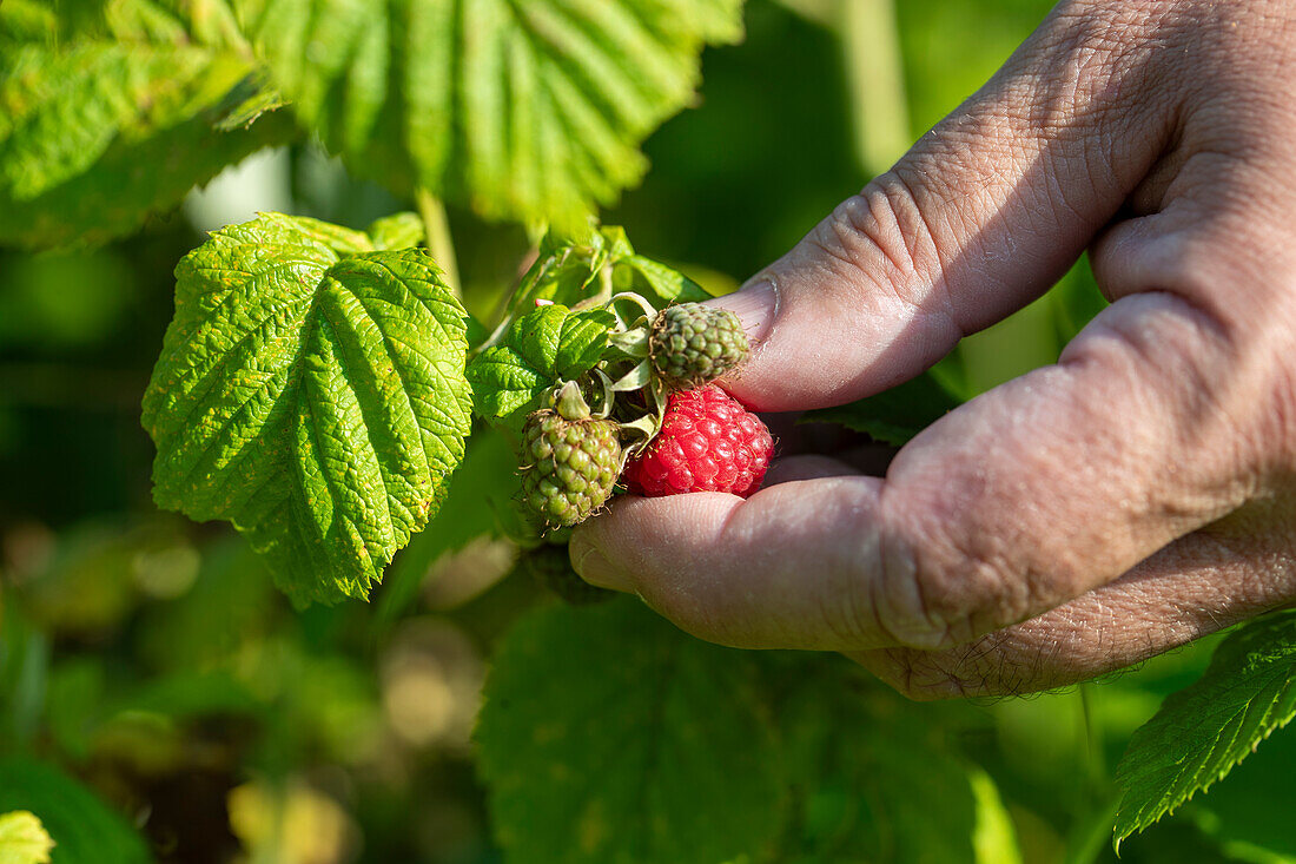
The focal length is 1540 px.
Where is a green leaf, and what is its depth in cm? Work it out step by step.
Pixel: (311, 397)
Endpoints: (288, 218), (335, 600)
Size in the image = √((335 - 288)² + (600 - 218)²) = 385 px
Real size ≈ 5.1 cm
Distance from the camera = focal length · real size / size in the image = 1540 · 5.1 / 385 = 20.4 cm
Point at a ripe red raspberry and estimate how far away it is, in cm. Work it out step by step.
Pixel: (702, 448)
Endpoints: (621, 475), (766, 428)
Size in the image = √((766 - 621)² + (475 - 428)²) = 152 px
Real size ≈ 2.1 cm
Distance from the camera = focal length · real size / size in the image = 1540 · 2.1 / 152 = 21.3 cm
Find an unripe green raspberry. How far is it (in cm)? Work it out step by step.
Pixel: (568, 466)
Endpoints: (559, 525), (575, 421)
Size in the image = √((575 - 559)² + (525 - 421)²) = 105 px
Real size ≈ 1.3 cm
Distance from the camera = focal length · real size / size in the image = 1540 · 1.3 / 105 = 19.1 cm
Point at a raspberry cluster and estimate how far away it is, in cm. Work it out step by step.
Pixel: (647, 423)
Endpoints: (522, 490), (746, 358)
Size in the image = √((746 - 522)² + (490 - 358)²) = 260 px
Real size ≈ 3.5 cm
Distance from the camera = focal length · real size / size in the image = 1540 · 3.5 / 260 = 20.7 cm
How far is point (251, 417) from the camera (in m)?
0.20
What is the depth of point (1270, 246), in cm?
18.7
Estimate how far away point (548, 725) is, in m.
0.26
